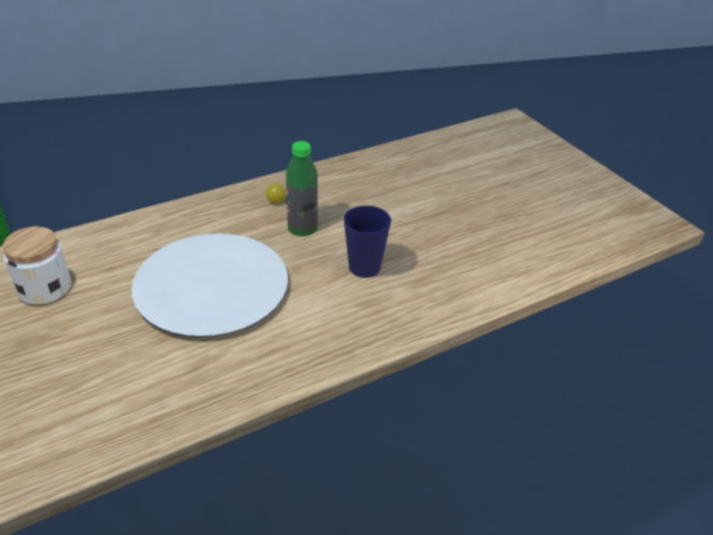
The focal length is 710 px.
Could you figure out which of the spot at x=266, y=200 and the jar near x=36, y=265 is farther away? It would be the spot at x=266, y=200.
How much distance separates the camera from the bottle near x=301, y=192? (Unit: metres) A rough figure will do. Somewhere near 1.2 m.
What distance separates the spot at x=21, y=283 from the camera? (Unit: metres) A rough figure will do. Somewhere near 1.1 m.
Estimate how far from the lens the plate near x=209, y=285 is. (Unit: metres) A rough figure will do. Roughly 1.2 m from the viewpoint.
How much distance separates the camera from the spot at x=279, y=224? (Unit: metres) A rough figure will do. 1.3 m from the camera.
